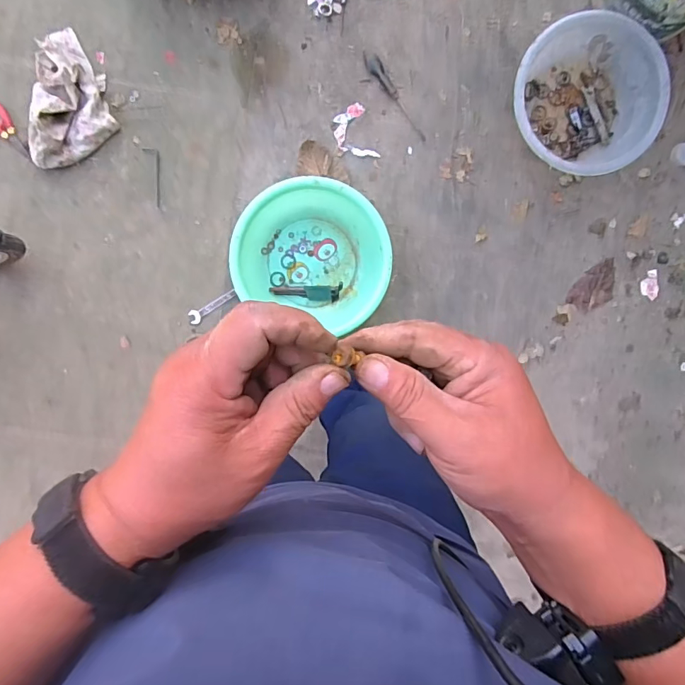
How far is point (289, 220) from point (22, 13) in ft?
2.308

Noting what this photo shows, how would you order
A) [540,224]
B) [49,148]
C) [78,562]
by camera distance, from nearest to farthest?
[78,562] → [49,148] → [540,224]

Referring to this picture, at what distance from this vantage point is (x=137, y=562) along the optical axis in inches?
8.70

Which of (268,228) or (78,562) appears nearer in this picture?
(78,562)

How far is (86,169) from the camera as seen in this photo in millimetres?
1064

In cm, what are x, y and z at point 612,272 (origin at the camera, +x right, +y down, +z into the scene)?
(68.3, -17.6, 117.7)

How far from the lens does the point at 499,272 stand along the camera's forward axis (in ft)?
3.916

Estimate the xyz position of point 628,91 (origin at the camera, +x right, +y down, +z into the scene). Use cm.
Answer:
(66.2, -58.0, 107.7)

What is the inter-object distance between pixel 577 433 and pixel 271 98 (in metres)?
1.147

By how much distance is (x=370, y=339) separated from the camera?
0.240m

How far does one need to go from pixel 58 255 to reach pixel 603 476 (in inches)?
58.40

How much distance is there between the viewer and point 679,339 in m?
1.218

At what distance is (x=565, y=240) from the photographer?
3.855 ft

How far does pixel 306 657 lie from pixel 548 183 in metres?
1.196

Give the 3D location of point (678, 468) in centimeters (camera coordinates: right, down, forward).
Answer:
(89.4, 33.5, 123.7)

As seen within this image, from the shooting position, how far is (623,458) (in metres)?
1.244

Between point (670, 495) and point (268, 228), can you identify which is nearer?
point (268, 228)

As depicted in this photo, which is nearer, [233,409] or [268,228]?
[233,409]

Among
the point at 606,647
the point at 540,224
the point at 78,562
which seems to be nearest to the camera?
the point at 78,562

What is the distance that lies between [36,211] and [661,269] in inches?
59.58

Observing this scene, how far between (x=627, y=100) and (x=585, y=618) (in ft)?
4.010

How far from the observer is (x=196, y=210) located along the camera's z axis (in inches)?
43.52

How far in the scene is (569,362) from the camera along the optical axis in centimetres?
122.3
